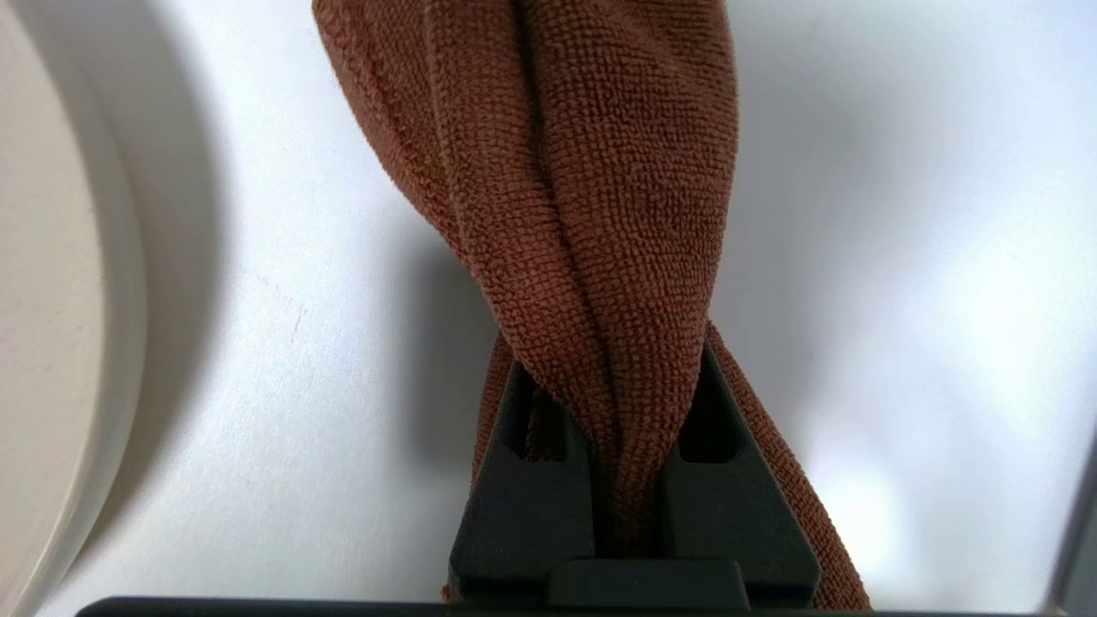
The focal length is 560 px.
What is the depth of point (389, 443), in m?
0.150
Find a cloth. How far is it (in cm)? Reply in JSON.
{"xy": [614, 174], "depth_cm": 8.7}
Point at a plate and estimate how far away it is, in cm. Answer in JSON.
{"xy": [70, 241], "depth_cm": 12.9}
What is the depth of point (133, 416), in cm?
13.4
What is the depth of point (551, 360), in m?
0.089
